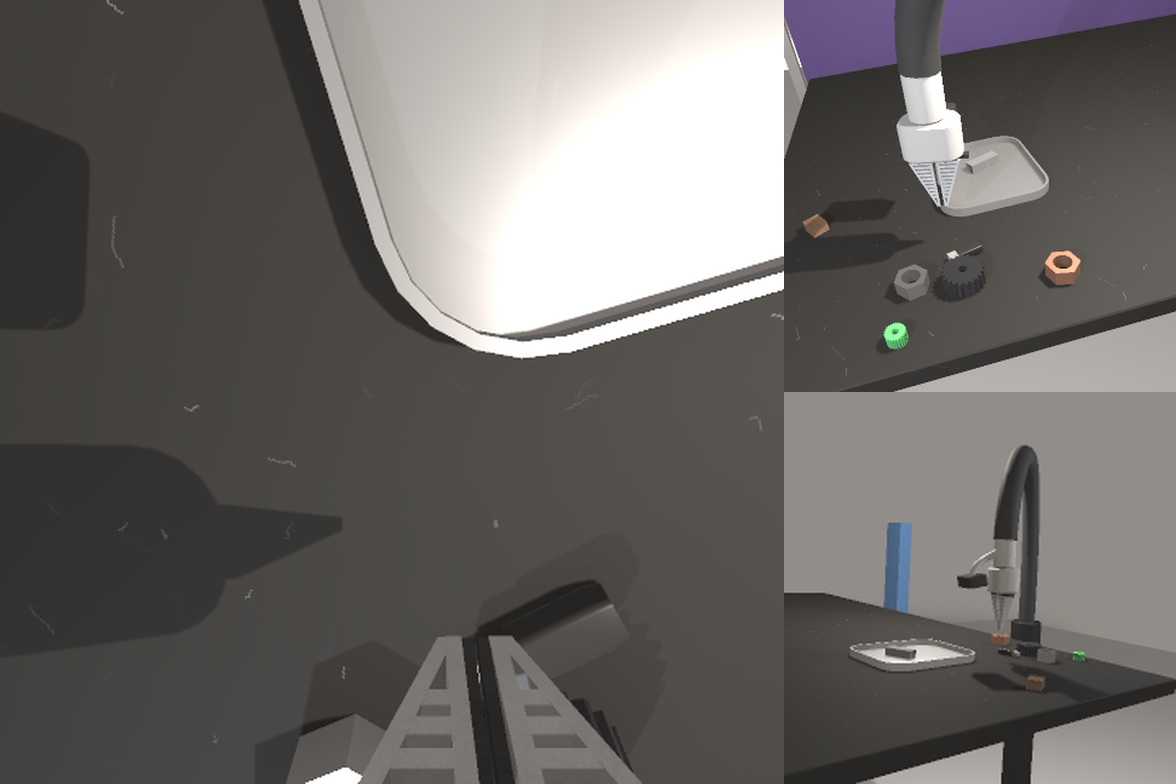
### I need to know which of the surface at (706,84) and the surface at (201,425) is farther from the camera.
the surface at (201,425)

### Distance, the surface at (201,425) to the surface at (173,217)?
approximately 6.1 cm

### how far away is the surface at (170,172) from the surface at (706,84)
approximately 14.4 cm

